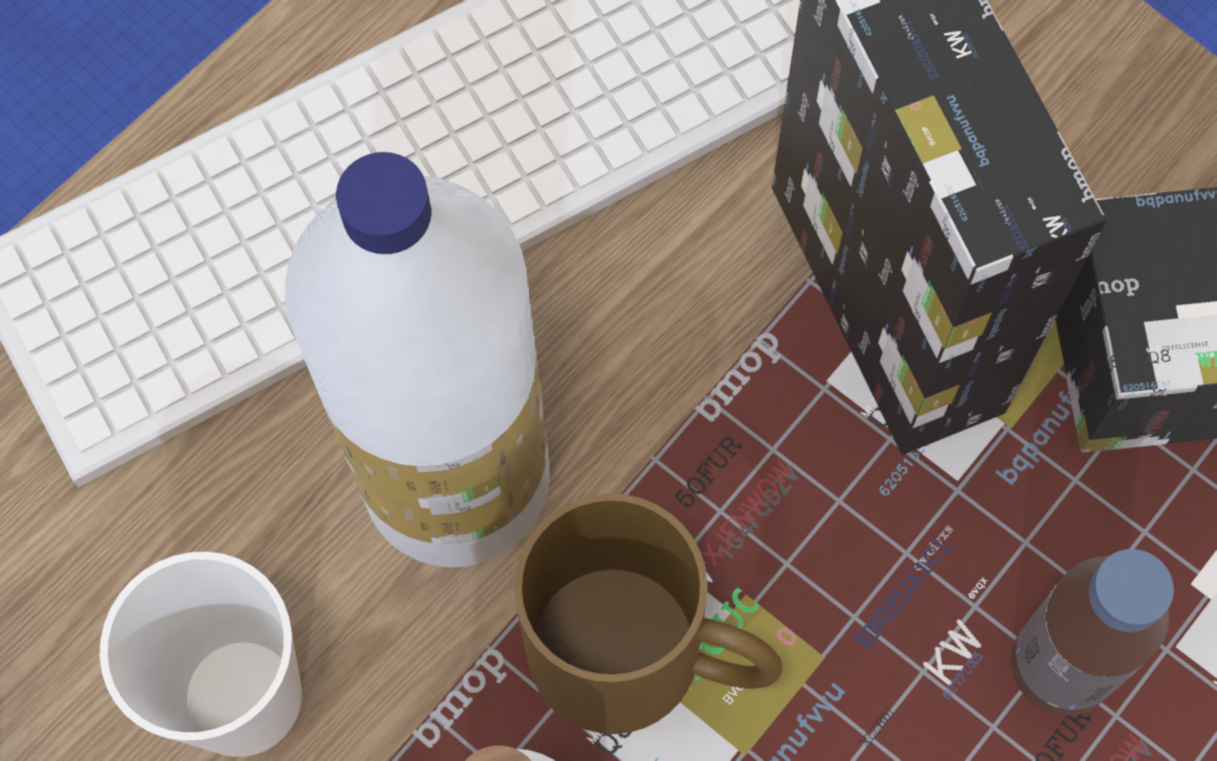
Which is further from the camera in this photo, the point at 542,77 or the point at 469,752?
the point at 542,77

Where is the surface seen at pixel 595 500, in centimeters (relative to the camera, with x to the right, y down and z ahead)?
(-0.5, 4.9, 84.8)

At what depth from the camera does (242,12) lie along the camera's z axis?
6.299 ft

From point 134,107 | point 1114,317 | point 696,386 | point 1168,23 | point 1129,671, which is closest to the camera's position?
point 1129,671

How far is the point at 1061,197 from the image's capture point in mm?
774

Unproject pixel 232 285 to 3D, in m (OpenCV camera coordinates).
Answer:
(-0.179, -0.045, 0.988)

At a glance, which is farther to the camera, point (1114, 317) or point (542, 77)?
point (542, 77)

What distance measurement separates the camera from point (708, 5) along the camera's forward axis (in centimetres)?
103.7

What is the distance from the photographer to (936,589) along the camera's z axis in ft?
3.121

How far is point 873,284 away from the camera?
90.7 cm

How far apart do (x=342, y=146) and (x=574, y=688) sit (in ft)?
1.023

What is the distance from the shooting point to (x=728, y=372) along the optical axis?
98.8cm

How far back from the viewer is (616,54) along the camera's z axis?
1.028 m

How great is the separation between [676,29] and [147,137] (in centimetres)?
26.8

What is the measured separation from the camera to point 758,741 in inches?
36.55

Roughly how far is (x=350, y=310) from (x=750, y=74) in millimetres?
368

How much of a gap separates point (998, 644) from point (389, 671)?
276mm
